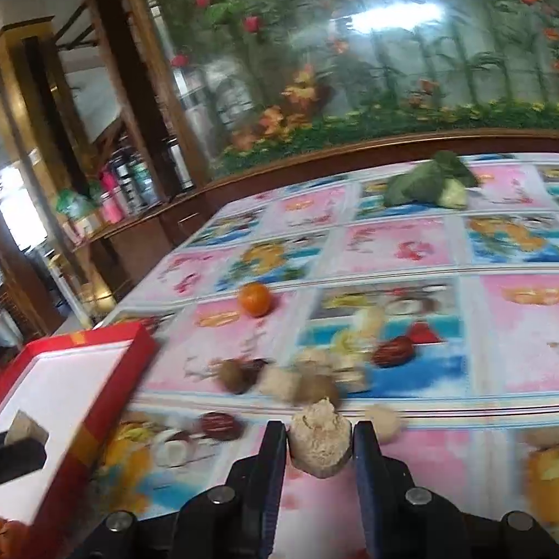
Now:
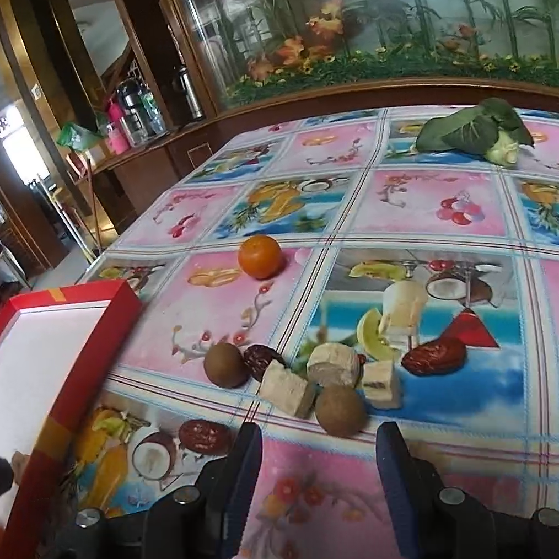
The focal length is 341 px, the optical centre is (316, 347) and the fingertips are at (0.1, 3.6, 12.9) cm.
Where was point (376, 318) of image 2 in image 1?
[348, 334]
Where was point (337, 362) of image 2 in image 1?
[317, 359]
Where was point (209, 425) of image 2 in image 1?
[218, 416]
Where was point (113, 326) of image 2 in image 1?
[134, 360]
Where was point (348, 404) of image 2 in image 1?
[329, 391]
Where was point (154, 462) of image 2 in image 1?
[174, 454]
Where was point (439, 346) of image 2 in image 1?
[397, 346]
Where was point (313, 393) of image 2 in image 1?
[301, 383]
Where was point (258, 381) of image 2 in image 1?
[258, 385]
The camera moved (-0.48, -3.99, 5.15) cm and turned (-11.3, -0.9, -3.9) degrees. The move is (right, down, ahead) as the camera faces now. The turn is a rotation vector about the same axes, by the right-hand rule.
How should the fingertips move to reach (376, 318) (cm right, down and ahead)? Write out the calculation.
Same point in image 1: (348, 334)
Lens distortion: small
With the camera's turn undone = (348, 334) rotated by (11.3, 0.9, 3.9) degrees = (358, 268)
Parallax in y = 268 − 318 = -50 px
Pixels from centre = 268 − 347 = -79 px
Depth = (focal length × move down − pixels from centre × move ahead) / parallax = (341 × (-3.99) − (-79) × 5.15) / (-50) = (-1360.59 − (-406.85)) / (-50) = -953.74 / (-50) = 19.1 cm
Right of the camera = (x − centre x) × depth / focal length = (376 − 316) × 19.1 / 341 = 3.4 cm
Down from the camera = (y − centre y) × depth / focal length = (318 − 347) × 19.1 / 341 = -1.6 cm
From the fingertips = (right, down, depth) − fingertips = (3.4, -1.6, 19.1) − (0.1, 3.6, 12.9) = (3.3, -5.2, 6.2) cm
If I closed now, would that point be between the fingertips? no
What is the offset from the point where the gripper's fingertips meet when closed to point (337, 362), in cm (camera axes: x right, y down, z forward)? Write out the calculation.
Same point in image 1: (317, 359)
Lens distortion: small
With the camera's turn undone = (317, 359) rotated by (11.3, 0.9, 3.9) degrees = (324, 292)
Parallax in y = 292 − 362 = -70 px
Pixels from centre = 292 − 347 = -55 px
Depth = (focal length × move down − pixels from centre × move ahead) / parallax = (341 × (-3.99) − (-55) × 5.15) / (-70) = (-1360.59 − (-283.25)) / (-70) = -1077.34 / (-70) = 15.4 cm
Right of the camera = (x − centre x) × depth / focal length = (337 − 316) × 15.4 / 341 = 0.9 cm
Down from the camera = (y − centre y) × depth / focal length = (362 − 347) × 15.4 / 341 = 0.7 cm
From the fingertips = (right, down, depth) − fingertips = (0.9, 0.7, 15.4) − (0.1, 3.6, 12.9) = (0.8, -2.9, 2.5) cm
If I closed now, would that point be between the fingertips? no
